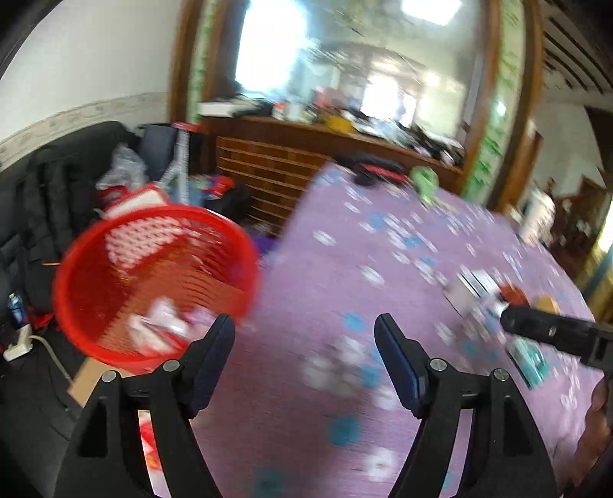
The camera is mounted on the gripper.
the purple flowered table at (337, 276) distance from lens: 26.4 centimetres
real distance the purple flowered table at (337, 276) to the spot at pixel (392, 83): 98.5 centimetres
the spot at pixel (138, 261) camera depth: 24.8 centimetres
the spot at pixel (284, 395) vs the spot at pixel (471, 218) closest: the spot at pixel (284, 395)
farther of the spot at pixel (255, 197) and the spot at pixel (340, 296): the spot at pixel (255, 197)
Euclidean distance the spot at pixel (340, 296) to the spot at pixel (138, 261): 25.3 centimetres
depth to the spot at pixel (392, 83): 77.1 centimetres
